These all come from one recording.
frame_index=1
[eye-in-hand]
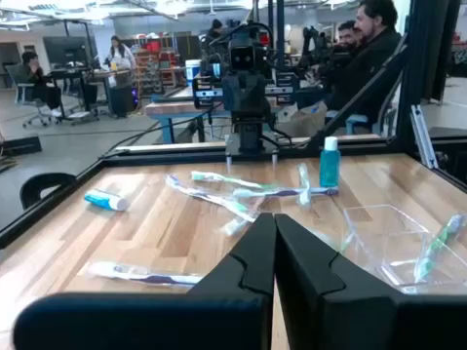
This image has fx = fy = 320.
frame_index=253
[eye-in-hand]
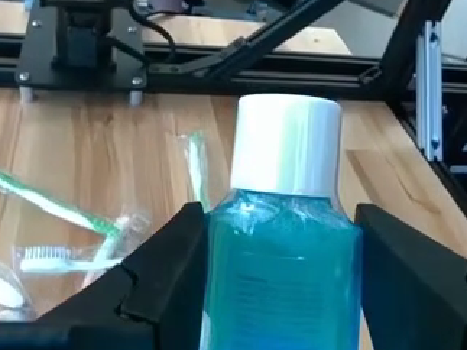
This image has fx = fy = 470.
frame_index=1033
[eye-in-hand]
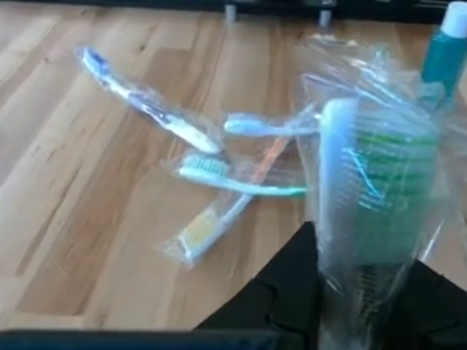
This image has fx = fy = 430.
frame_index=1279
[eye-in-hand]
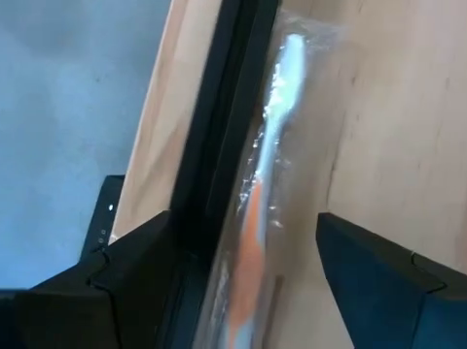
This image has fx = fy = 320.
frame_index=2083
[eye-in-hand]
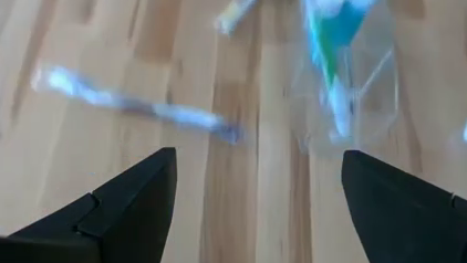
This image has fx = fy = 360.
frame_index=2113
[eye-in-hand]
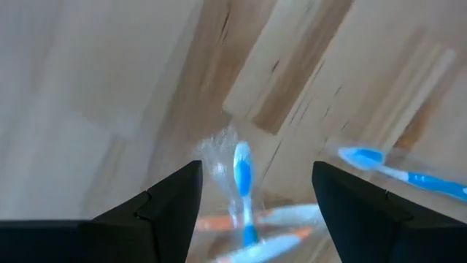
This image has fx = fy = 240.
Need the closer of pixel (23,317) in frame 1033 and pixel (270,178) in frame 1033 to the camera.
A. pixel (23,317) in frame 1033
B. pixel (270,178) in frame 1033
A

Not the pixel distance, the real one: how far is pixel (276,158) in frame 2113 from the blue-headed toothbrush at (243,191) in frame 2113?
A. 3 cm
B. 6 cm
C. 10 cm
A

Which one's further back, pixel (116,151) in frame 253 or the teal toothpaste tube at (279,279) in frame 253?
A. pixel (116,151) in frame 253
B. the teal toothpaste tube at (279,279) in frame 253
A

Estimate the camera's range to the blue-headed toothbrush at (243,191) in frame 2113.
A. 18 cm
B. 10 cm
A

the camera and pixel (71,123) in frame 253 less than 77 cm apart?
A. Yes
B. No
A

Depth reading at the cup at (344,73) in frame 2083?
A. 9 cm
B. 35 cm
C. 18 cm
B

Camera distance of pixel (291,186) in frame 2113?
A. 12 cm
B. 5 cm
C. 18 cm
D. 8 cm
C

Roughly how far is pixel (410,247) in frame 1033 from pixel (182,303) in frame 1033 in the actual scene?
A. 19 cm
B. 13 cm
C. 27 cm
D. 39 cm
A

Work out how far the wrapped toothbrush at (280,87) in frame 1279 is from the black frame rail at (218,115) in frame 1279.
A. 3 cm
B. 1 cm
A

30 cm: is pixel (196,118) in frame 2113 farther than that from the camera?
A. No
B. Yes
A

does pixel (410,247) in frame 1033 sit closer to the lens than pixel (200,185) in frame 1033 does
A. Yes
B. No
A

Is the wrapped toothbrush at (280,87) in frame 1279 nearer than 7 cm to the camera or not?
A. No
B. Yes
A

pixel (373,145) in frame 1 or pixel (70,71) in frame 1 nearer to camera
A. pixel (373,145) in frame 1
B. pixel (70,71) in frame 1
A

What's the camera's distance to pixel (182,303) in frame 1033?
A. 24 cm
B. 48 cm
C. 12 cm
A

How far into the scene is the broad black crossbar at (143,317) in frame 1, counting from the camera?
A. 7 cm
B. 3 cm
B

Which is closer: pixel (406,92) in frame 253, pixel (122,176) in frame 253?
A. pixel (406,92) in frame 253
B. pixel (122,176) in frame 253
B

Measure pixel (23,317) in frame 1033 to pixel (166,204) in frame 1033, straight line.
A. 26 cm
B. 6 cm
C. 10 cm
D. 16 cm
C

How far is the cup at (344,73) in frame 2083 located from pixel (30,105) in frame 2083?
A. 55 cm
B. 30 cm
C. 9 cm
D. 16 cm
B

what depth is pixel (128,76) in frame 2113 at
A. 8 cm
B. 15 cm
B

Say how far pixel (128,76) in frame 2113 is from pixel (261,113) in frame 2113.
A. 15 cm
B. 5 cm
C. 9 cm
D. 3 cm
C

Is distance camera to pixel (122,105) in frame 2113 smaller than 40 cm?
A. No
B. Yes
B

